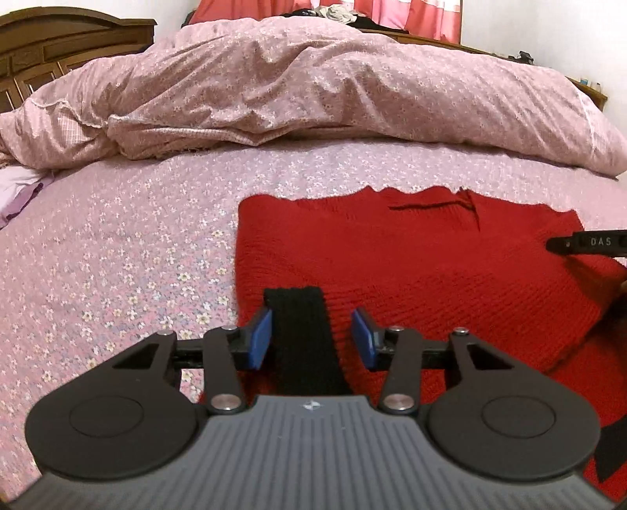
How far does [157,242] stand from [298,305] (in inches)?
8.20

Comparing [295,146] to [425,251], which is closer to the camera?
[425,251]

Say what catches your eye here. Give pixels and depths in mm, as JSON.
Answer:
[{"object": "floral bedsheet", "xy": [137, 243], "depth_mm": 280}]

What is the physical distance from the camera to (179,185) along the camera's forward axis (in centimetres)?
38.7

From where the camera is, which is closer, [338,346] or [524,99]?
[338,346]

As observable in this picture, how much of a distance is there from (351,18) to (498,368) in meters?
2.537

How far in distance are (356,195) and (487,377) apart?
0.291 m

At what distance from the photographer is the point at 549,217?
29.7cm

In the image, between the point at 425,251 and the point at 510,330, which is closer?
the point at 510,330

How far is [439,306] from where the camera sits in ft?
0.552

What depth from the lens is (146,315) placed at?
20.4 centimetres

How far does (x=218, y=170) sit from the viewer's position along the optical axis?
0.420m

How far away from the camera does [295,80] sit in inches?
17.64

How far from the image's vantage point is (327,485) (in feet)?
0.123

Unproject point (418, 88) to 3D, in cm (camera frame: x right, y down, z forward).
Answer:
(18.6, -28.3, 44.4)

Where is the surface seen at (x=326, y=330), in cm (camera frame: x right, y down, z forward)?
(0.6, 4.2, 14.8)

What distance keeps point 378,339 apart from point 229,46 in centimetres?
53.9

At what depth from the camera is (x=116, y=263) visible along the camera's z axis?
254 millimetres
